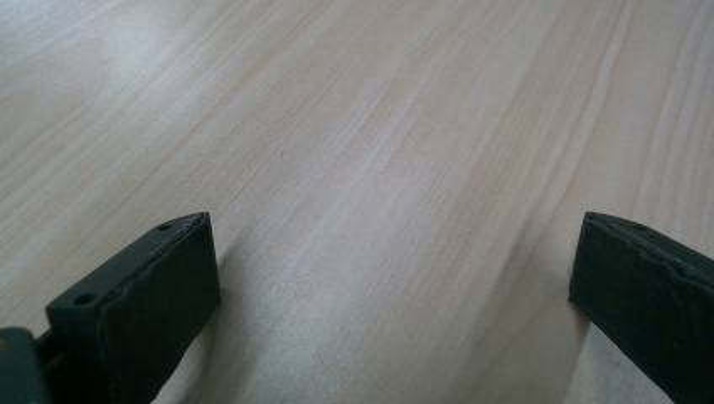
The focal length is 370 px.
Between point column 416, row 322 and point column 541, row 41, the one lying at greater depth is point column 541, row 41.
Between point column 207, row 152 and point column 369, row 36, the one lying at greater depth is point column 369, row 36.
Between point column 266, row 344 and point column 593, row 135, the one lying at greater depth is point column 593, row 135.
